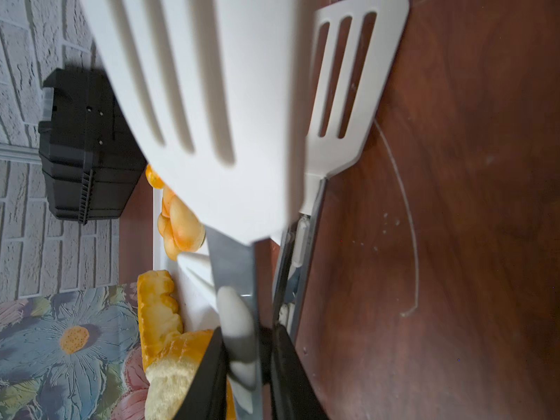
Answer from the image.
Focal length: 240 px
Prompt: Would you say pixel 386,397 is behind pixel 224,383, depth-wise, from the camera's view?
(a) No (b) Yes
Response: b

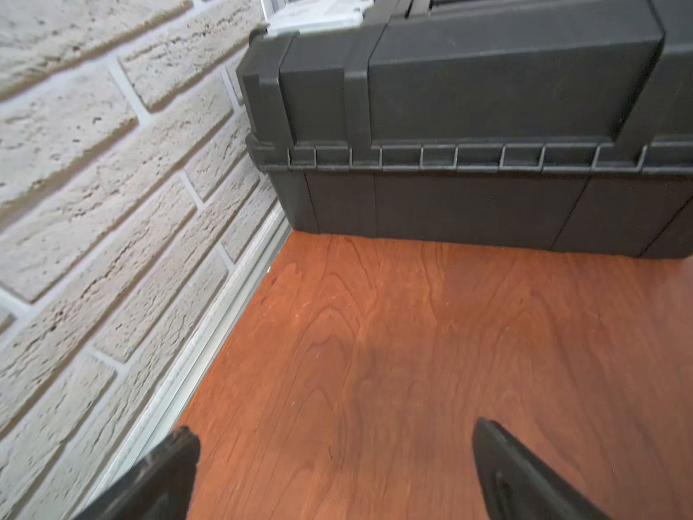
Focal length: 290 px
Prompt: Would you say pixel 187,86 is behind pixel 525,440, depth-wise, from the camera's view?
(a) No (b) Yes
Response: b

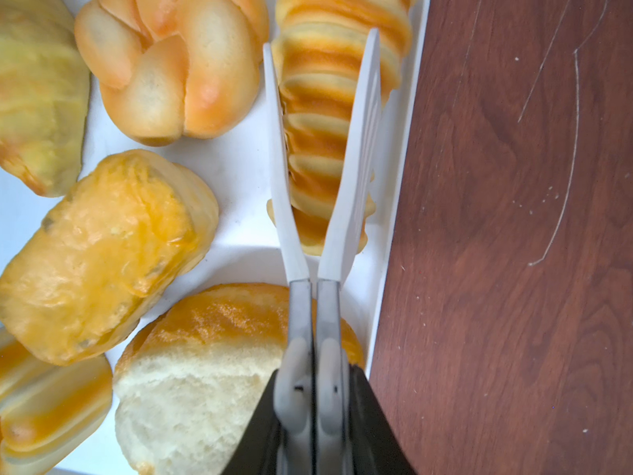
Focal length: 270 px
Prompt: Would you say pixel 94,373 is behind pixel 250,325, depth-wise, from the camera's view?
(a) Yes (b) No
Response: a

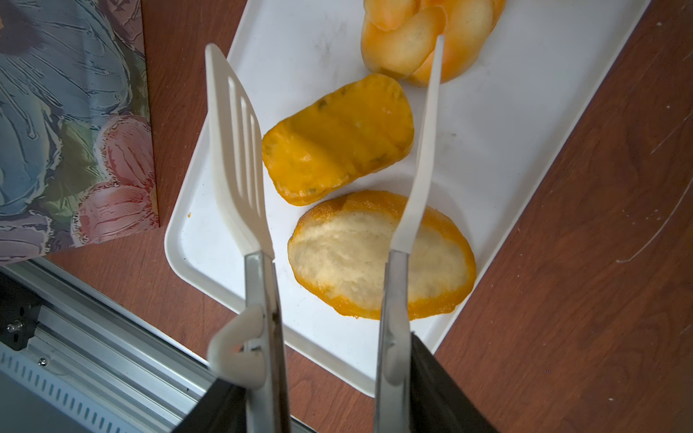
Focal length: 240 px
Prompt: Would you say pixel 544,107 is behind pixel 78,309, depth-wise, from the camera's view?
(a) No (b) Yes
Response: a

